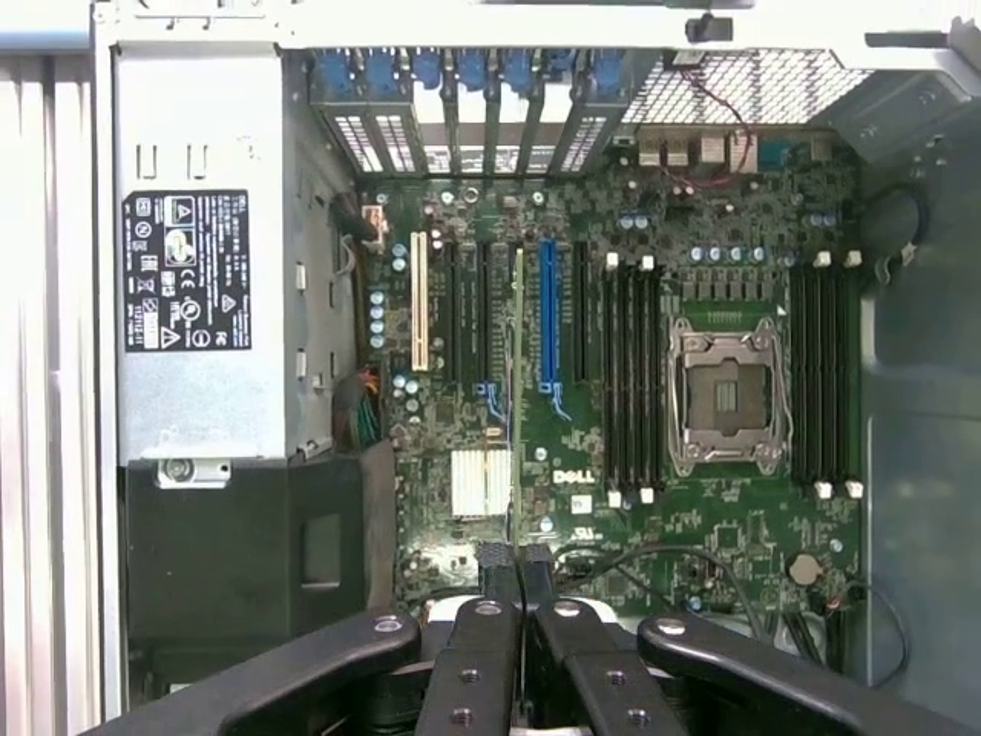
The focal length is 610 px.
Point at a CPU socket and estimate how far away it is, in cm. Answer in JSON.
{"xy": [727, 387], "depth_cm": 39.1}
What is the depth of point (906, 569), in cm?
35.6
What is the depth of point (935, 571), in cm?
33.2
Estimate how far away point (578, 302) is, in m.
0.380
